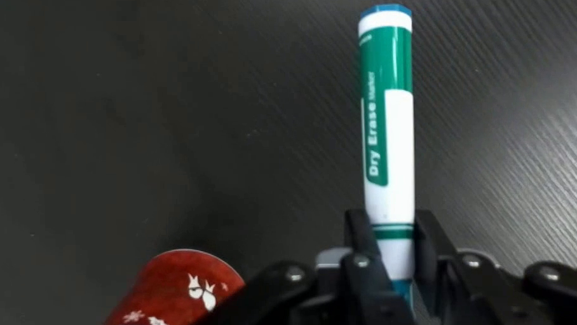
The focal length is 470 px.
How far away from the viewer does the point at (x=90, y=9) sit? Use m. Approx. 0.295 m.
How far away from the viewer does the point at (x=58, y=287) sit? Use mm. Approx. 358 mm.
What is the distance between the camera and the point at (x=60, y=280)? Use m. Approx. 0.356 m.
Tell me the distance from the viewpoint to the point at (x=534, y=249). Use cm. Approx. 31.3 cm.
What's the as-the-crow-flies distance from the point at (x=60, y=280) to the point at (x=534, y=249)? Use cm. Approx. 34.7 cm.
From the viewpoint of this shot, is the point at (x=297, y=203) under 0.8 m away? Yes.
